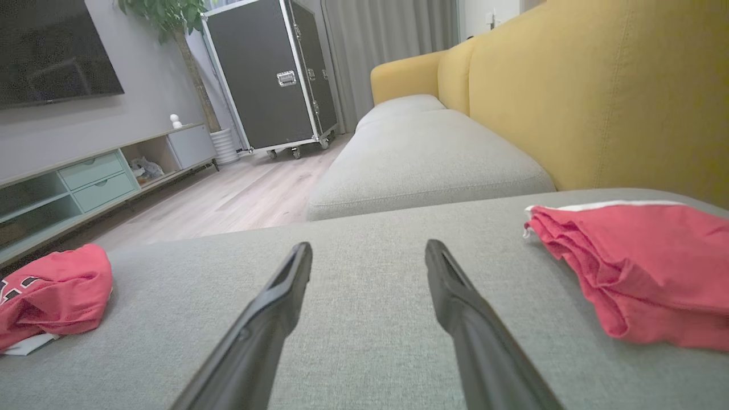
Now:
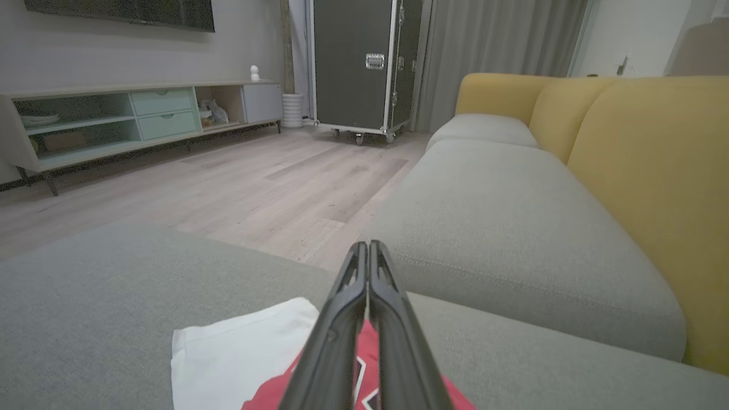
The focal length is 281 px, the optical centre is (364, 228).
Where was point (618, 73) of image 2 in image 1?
[491, 29]
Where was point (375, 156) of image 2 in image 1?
[315, 163]
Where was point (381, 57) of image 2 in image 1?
[291, 73]
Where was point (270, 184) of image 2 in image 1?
[222, 213]
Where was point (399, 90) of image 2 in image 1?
[318, 98]
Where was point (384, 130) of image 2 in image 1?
[315, 137]
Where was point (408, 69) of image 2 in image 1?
[320, 78]
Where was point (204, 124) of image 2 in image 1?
[140, 182]
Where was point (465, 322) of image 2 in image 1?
[378, 211]
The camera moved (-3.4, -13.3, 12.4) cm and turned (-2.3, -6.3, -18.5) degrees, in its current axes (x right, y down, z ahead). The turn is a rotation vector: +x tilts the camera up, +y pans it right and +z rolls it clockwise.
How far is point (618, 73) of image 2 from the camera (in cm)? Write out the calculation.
In image 1: (491, 29)
Lens distortion: too large to triangulate
Depth by eye ≈ 155.7 cm
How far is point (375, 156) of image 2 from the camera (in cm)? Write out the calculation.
In image 1: (315, 163)
Lens distortion: small
With the camera's turn undone = (315, 163) rotated by (2.3, 6.3, 18.5) degrees = (370, 144)
Shift in y = 144 - 156 = -12 px
Pixels from centre = 144 - 228 = -84 px
Depth = (focal length · move down - pixels from centre · move ahead) / shift = (281 · (-13.3) - (-84) · 12.4) / (-12) = (-3737.3 - (-1041.6)) / (-12) = -2695.7 / (-12) = 224.6 cm
